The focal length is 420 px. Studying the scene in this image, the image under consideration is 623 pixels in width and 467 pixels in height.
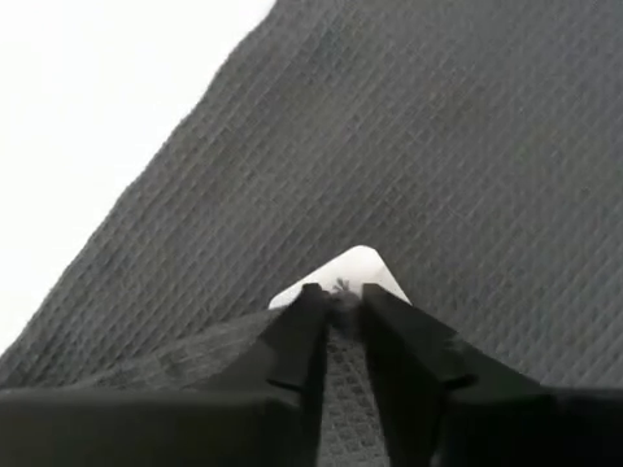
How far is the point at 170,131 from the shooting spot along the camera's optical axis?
12.9 cm

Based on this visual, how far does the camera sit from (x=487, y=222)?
114 mm

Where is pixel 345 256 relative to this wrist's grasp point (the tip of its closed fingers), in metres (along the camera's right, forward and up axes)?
(0.001, 0.009, 0.014)

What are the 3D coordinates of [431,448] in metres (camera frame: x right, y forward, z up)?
(0.018, 0.064, -0.033)

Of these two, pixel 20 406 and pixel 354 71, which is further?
pixel 354 71

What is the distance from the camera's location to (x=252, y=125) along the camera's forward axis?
127 mm

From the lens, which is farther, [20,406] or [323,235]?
[323,235]

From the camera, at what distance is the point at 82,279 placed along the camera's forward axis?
5.12 inches

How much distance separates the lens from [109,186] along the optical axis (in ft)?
0.43

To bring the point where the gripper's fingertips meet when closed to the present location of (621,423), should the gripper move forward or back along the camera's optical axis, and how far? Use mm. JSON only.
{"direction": "back", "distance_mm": 74}

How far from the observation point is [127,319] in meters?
0.13

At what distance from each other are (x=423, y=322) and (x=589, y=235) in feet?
0.20

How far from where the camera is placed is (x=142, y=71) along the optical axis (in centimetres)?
12.9

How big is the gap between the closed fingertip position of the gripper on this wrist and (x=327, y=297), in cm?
0.9

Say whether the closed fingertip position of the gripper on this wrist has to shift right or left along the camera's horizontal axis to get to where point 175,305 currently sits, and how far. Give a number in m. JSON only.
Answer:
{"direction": "left", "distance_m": 0.049}

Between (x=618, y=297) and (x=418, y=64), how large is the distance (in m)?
0.08

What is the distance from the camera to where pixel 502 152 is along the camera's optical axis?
0.12 m

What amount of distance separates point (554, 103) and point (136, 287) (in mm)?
131

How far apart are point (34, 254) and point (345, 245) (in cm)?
10.0

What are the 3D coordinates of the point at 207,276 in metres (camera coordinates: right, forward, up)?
(-0.031, 0.125, -0.013)

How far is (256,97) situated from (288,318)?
0.237 feet

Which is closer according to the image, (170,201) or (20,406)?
(20,406)

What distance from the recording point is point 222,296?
0.12m

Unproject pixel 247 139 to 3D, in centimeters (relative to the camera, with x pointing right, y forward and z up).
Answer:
(-1.9, 12.7, 2.8)

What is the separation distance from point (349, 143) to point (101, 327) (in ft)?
0.31
